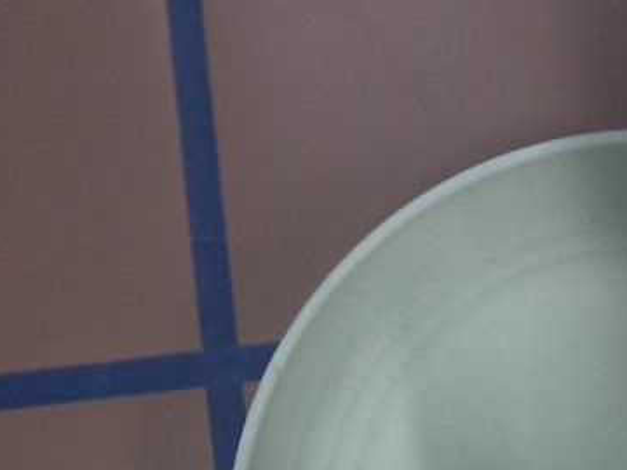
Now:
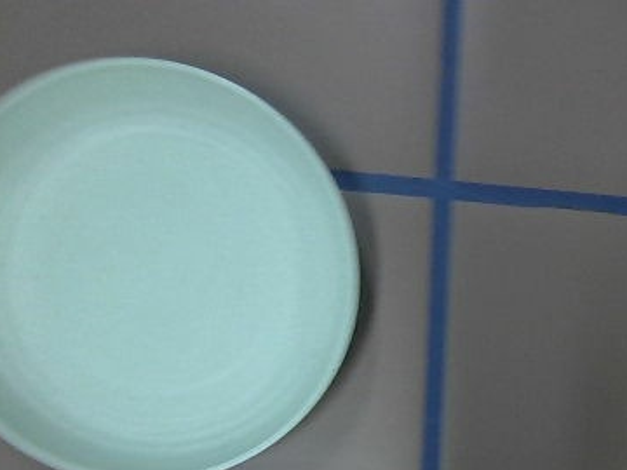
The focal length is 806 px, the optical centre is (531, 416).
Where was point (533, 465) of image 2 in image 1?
out of view
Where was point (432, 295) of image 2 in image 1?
out of view
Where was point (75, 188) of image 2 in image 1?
[449, 402]
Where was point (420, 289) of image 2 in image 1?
out of view
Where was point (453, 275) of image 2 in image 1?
out of view
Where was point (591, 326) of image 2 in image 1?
out of view
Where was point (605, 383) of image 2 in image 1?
out of view
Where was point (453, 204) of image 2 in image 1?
out of view
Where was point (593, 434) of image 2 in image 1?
out of view
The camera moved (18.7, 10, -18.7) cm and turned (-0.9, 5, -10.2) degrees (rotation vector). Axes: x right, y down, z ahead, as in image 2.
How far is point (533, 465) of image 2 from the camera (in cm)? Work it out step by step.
Match in image 1: out of view, so can't triangulate
Estimated depth ~ 41.9 cm
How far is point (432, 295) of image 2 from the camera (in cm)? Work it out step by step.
Match in image 1: out of view, so can't triangulate
Estimated depth ~ 41.4 cm
